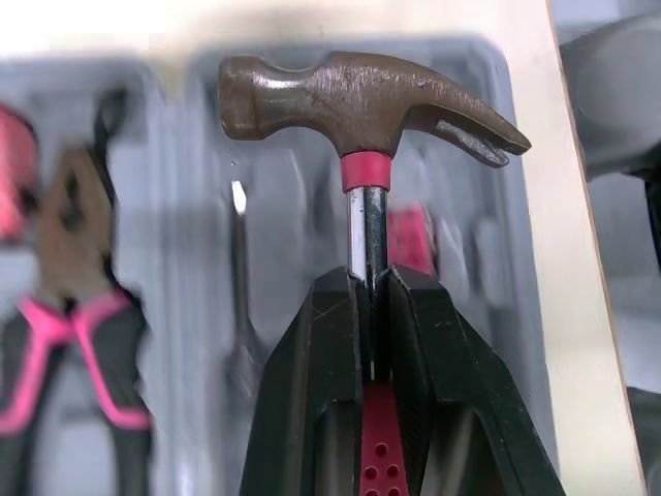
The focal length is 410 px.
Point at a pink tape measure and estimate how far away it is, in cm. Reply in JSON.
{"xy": [17, 136], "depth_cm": 14.4}
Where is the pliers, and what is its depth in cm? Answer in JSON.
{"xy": [79, 304], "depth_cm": 13.7}
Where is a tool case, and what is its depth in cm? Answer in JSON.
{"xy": [176, 162], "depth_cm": 14.4}
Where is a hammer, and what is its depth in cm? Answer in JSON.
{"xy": [358, 98], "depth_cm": 9.5}
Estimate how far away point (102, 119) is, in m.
0.15
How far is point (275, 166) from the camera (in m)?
0.15
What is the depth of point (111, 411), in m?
0.13
